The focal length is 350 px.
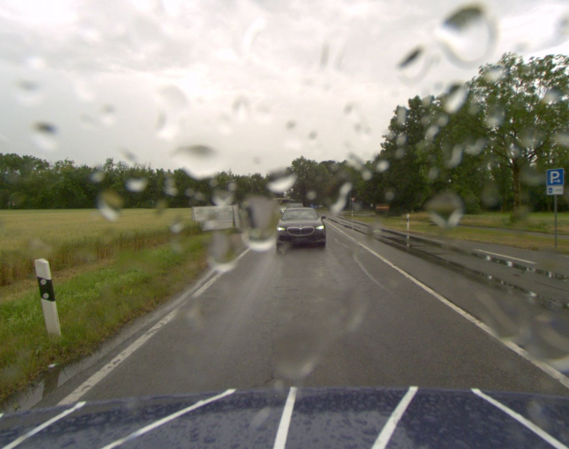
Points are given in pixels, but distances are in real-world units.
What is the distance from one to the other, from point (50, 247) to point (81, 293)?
16.0 feet

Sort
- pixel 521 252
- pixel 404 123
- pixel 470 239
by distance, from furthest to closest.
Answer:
1. pixel 404 123
2. pixel 470 239
3. pixel 521 252

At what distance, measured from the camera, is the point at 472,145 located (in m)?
30.7

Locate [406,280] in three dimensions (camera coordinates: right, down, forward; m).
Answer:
(2.62, 1.18, 7.54)

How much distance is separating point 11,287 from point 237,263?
561 centimetres

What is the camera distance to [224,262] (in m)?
10.8

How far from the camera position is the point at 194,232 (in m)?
23.2

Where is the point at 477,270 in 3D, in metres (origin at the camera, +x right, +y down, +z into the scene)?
(4.87, 1.15, 8.79)

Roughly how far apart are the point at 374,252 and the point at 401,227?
51.5 feet

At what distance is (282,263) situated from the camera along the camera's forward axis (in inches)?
407

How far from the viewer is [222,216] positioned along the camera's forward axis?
26.5 metres

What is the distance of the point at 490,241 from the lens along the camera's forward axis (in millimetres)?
16046

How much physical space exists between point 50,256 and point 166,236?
26.6 ft

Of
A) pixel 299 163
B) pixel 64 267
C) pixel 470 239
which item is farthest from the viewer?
pixel 299 163

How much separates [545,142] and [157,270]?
26979mm

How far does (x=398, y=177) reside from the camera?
144ft

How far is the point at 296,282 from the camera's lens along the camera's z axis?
7.69 m

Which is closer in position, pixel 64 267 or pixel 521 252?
pixel 64 267

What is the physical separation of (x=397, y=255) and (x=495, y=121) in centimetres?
1916

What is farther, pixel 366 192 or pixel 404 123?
pixel 366 192

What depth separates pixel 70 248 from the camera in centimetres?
1115

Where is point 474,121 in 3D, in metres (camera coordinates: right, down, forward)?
(14.84, -8.07, 26.88)

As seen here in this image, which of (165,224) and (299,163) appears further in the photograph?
(299,163)
